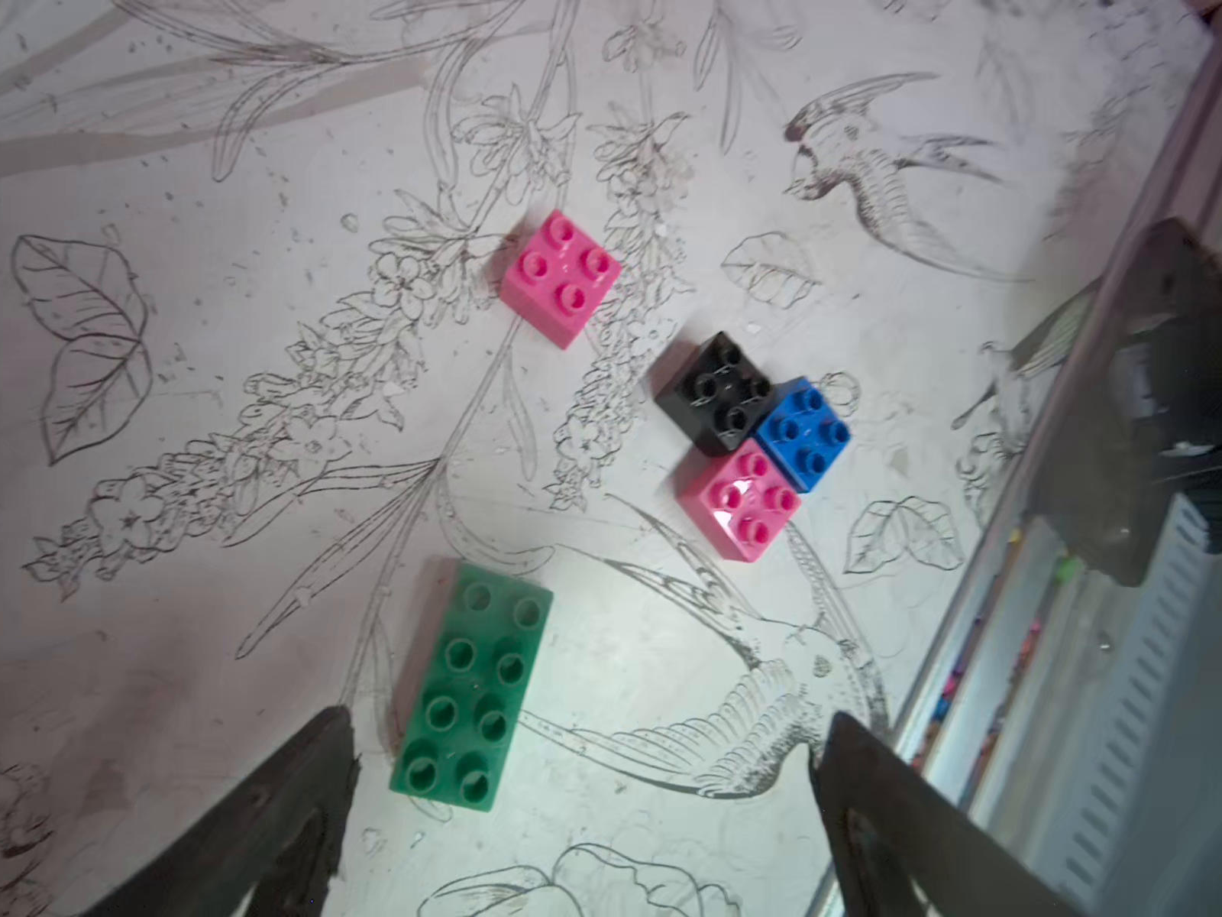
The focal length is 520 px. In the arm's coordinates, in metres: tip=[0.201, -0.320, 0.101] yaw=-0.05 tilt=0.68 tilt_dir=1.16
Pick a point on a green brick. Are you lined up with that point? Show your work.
Green brick: at (471, 686)
Spot straight below the gripper: (529, 656)
Offset right in the picture ~ -0.018 m
Offset up in the picture ~ -0.008 m
Picture right, in the arm's axes = (cos(yaw), sin(yaw)) = (cos(-0.05), sin(-0.05)) = (0.999, -0.050)
Picture up, in the arm's axes = (-sin(yaw), cos(yaw)) = (0.050, 0.999)
Move = offset right * picture right + offset up * picture up = -0.018 * (0.999, -0.050) + (-0.008) * (0.050, 0.999) = (-0.018, -0.007) m
Target = tip + move = (0.201, -0.320) + (-0.018, -0.007) = (0.183, -0.327) m
Distance to move = sqrt((-0.018)**2 + (-0.007)**2) = 0.019 m
Lined up (within 0.02 m)? 0.019 < 0.02, so yes
